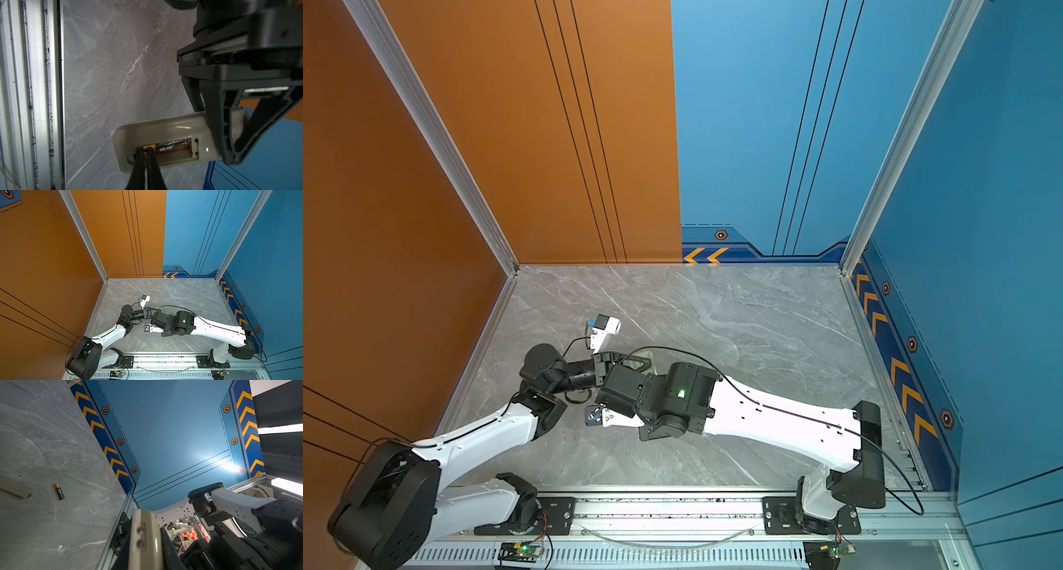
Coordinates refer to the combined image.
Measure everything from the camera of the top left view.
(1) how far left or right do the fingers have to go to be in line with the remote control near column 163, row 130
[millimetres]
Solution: 16 millimetres right
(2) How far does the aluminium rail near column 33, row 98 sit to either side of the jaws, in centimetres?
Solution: 23.8 centimetres left
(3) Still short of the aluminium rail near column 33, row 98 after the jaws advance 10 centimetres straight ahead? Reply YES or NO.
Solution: YES
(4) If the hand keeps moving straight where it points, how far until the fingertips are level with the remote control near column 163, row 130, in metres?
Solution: 0.011 metres
